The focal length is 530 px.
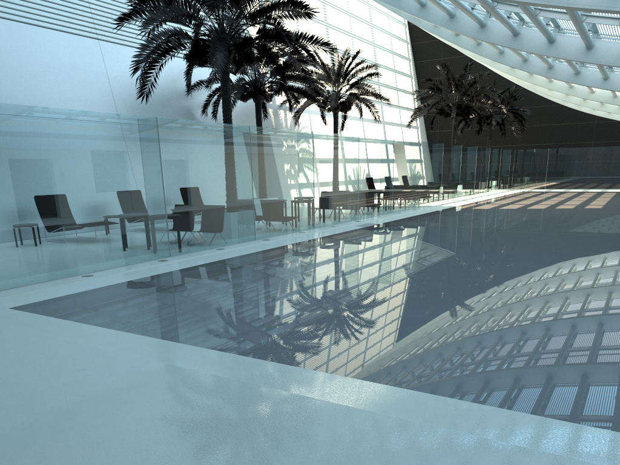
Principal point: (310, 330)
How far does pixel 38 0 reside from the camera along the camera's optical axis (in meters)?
15.0

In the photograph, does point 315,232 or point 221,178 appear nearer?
point 221,178

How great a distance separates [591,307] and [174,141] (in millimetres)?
8038

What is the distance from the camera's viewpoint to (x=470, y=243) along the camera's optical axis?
1201cm

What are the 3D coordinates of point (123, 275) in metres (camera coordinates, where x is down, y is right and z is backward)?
(-0.95, -3.20, -9.07)

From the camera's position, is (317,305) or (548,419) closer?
(548,419)

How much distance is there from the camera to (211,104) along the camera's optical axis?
20.6m

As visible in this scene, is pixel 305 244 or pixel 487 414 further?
pixel 305 244

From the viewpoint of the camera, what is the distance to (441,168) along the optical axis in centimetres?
2392

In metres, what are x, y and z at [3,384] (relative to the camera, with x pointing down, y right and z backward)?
(0.44, -2.53, -4.36)

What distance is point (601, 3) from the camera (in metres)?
8.27

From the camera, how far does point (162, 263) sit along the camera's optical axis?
1005cm

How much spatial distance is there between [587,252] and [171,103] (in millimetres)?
14954

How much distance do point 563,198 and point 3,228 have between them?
26775 millimetres

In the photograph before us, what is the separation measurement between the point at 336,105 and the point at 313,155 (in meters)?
9.96

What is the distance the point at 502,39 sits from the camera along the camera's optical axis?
14.4m

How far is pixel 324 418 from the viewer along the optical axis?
364 cm

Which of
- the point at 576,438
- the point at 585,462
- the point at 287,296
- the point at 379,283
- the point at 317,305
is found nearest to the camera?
the point at 585,462

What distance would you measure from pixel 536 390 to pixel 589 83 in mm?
19036

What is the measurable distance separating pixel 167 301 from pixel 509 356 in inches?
177

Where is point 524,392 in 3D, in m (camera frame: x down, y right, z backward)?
(0.48, 1.66, -4.09)

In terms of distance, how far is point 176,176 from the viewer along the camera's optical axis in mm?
10559

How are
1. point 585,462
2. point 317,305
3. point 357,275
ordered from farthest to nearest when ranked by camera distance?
point 357,275, point 317,305, point 585,462
